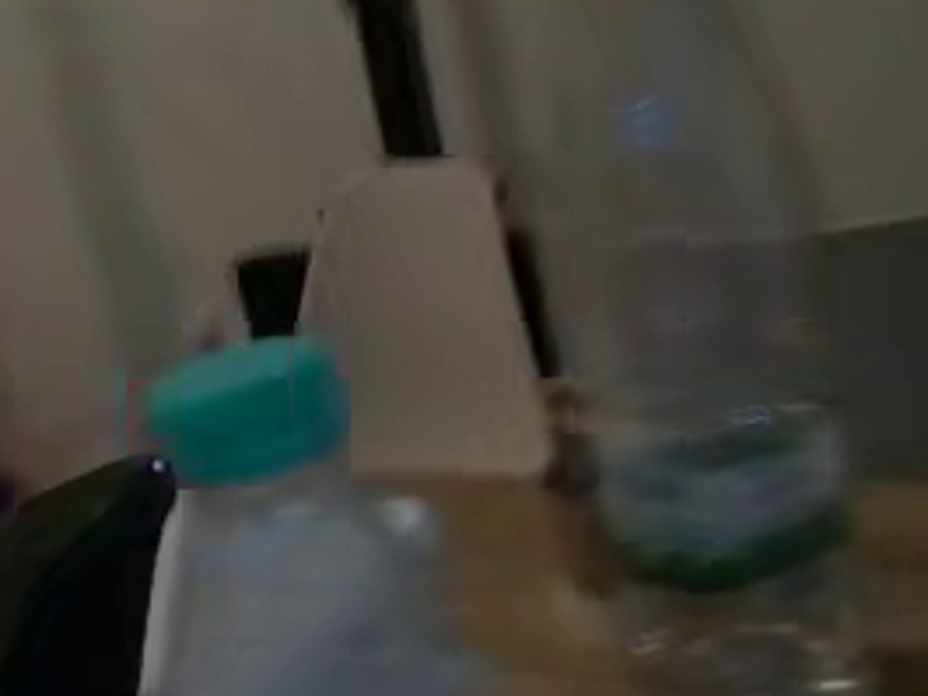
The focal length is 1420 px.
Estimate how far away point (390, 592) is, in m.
0.219
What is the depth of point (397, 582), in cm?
22.2
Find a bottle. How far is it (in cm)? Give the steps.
Position in the image: (677, 232)
Edge pixels: (558, 326), (815, 293)
Size in pixels = sqrt((815 - 558)^2 + (326 - 293)^2) = 259 px
Physical size ≈ 6.7 cm
Depth = focal length * physical size / size in pixels = 1420 * 6.7 / 259 = 36.7 cm
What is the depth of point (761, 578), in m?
0.374
